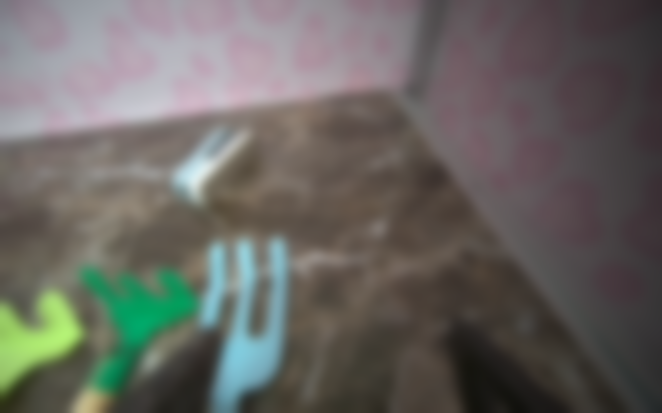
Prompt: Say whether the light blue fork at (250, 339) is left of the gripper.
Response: yes

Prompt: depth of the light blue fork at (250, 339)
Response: 0.162m

